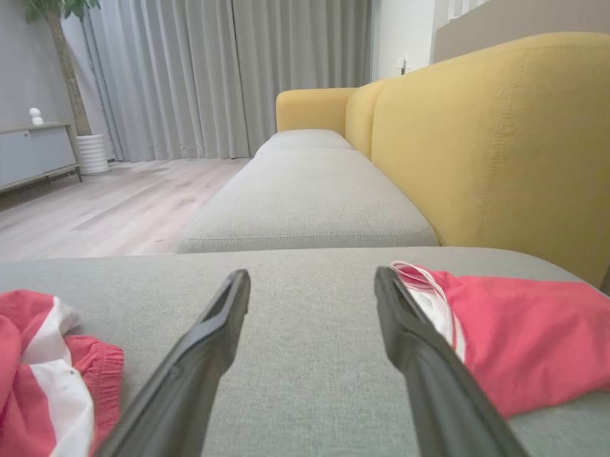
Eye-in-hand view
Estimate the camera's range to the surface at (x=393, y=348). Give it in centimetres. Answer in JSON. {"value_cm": 8.2}
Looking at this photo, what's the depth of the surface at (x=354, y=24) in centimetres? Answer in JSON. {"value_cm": 329.6}
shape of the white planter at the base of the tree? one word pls Cylindrical
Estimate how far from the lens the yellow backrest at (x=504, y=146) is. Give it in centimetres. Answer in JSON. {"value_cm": 52.2}
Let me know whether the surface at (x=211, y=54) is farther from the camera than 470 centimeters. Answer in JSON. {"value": false}
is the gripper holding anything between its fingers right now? No, it's empty.
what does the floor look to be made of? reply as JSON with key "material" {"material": "wood"}
